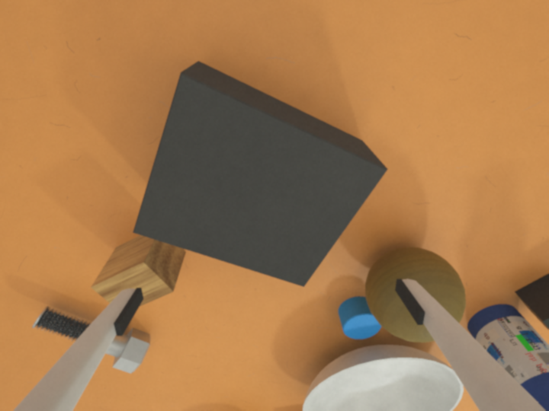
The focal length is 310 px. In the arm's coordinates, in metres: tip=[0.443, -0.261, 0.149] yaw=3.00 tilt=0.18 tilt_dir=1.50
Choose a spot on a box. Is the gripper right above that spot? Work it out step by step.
Box: at (252, 178)
Where the gripper would land: (265, 170)
Offset right in the image ~ -0.007 m
Offset up in the image ~ -0.005 m
Image right, in the arm's axes = (cos(yaw), sin(yaw)) = (cos(3.00), sin(3.00)) = (-0.990, 0.141)
Image up, in the arm's axes = (-sin(yaw), cos(yaw)) = (-0.141, -0.990)
Move = offset right * image right + offset up * image up = -0.007 * (-0.990, 0.141) + (-0.005) * (-0.141, -0.990) = (0.008, 0.004) m
Target = tip + move = (0.443, -0.261) + (0.008, 0.004) = (0.451, -0.257) m
Length of the move = sqrt(0.008**2 + 0.004**2) = 0.009 m
Lined up (within 0.02 m)? 0.009 < 0.02, so yes
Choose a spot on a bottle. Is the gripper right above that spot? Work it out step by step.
Bottle: at (515, 348)
Where the gripper would land: (265, 170)
Offset right in the image ~ 0.216 m
Offset up in the image ~ -0.181 m
Image right, in the arm's axes = (cos(yaw), sin(yaw)) = (cos(3.00), sin(3.00)) = (-0.990, 0.141)
Image up, in the arm's axes = (-sin(yaw), cos(yaw)) = (-0.141, -0.990)
Move = offset right * image right + offset up * image up = 0.216 * (-0.990, 0.141) + (-0.181) * (-0.141, -0.990) = (-0.188, 0.210) m
Target = tip + move = (0.443, -0.261) + (-0.188, 0.210) = (0.255, -0.051) m
Length of the move = sqrt((-0.188)**2 + 0.210**2) = 0.282 m
Lined up (within 0.02 m)? 0.282 >= 0.02, so no
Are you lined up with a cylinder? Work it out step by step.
Cylinder: at (357, 318)
Where the gripper would land: (265, 170)
Offset right in the image ~ 0.079 m
Offset up in the image ~ -0.160 m
Image right, in the arm's axes = (cos(yaw), sin(yaw)) = (cos(3.00), sin(3.00)) = (-0.990, 0.141)
Image up, in the arm's axes = (-sin(yaw), cos(yaw)) = (-0.141, -0.990)
Move = offset right * image right + offset up * image up = 0.079 * (-0.990, 0.141) + (-0.160) * (-0.141, -0.990) = (-0.056, 0.170) m
Target = tip + move = (0.443, -0.261) + (-0.056, 0.170) = (0.387, -0.091) m
Length of the move = sqrt((-0.056)**2 + 0.170**2) = 0.179 m
Lined up (within 0.02 m)? 0.179 >= 0.02, so no
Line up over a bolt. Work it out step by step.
Bolt: at (120, 348)
Where the gripper would land: (265, 170)
Offset right in the image ~ -0.137 m
Offset up in the image ~ -0.186 m
Image right, in the arm's axes = (cos(yaw), sin(yaw)) = (cos(3.00), sin(3.00)) = (-0.990, 0.141)
Image up, in the arm's axes = (-sin(yaw), cos(yaw)) = (-0.141, -0.990)
Move = offset right * image right + offset up * image up = -0.137 * (-0.990, 0.141) + (-0.186) * (-0.141, -0.990) = (0.162, 0.165) m
Target = tip + move = (0.443, -0.261) + (0.162, 0.165) = (0.605, -0.096) m
Length of the move = sqrt(0.162**2 + 0.165**2) = 0.231 m
Lined up already (within 0.02 m)? 0.231 >= 0.02, so no
